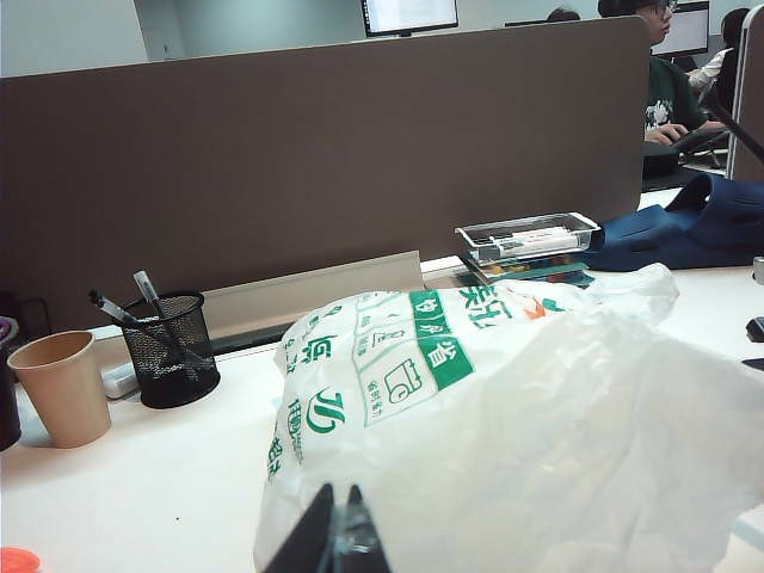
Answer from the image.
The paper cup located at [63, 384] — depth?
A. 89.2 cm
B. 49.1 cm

B

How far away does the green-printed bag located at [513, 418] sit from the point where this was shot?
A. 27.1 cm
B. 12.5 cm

A

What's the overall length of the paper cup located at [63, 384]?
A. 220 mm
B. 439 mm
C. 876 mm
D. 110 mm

D

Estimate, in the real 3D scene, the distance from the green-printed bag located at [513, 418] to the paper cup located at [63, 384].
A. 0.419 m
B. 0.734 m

A

